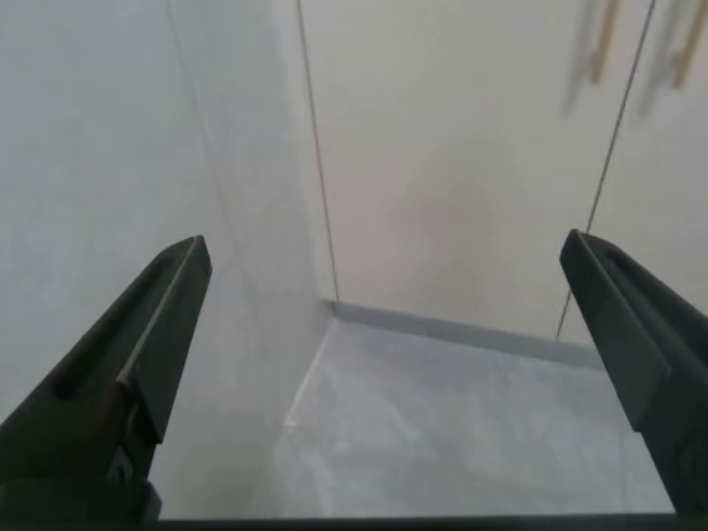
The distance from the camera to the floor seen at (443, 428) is 0.817 m.
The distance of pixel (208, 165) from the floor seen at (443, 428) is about 0.570 m.
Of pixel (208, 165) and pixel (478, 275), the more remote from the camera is pixel (478, 275).
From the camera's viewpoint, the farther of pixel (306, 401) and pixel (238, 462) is pixel (306, 401).
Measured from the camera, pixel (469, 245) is 0.752 m away.
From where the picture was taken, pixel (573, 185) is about 0.638 m away.
